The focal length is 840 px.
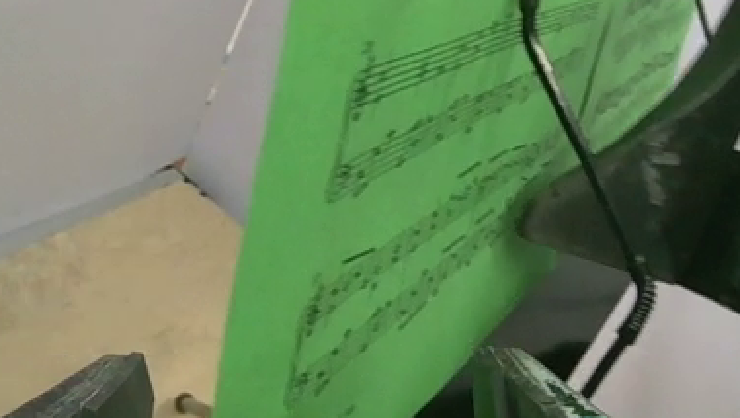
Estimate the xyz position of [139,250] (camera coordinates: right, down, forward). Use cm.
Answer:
(-25.0, 4.6, 90.6)

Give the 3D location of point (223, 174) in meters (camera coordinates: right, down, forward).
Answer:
(-0.187, -0.043, 1.070)

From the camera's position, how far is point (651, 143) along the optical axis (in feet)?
0.844

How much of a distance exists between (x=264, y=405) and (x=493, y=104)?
9.6 cm

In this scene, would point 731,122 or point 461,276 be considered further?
point 731,122

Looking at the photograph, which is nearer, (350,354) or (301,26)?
(301,26)

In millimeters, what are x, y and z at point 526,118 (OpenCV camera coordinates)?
(44, -25, 236)

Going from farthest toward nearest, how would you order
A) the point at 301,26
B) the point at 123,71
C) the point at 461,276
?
the point at 123,71
the point at 461,276
the point at 301,26

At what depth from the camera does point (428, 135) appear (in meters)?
0.174

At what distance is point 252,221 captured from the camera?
12.2 cm

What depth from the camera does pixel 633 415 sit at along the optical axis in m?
0.903

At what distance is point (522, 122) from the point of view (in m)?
0.236

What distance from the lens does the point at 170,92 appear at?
963 millimetres

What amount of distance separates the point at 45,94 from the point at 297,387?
0.695 m

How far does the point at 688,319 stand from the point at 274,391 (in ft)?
2.537

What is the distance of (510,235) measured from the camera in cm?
26.2

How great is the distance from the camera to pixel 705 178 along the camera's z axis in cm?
27.4

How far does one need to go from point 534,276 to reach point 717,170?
0.232ft

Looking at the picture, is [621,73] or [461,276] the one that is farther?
[621,73]

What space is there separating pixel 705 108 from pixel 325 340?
0.163 metres

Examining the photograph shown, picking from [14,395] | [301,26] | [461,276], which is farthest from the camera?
[14,395]

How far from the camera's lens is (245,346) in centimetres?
13.5

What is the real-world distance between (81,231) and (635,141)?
743mm
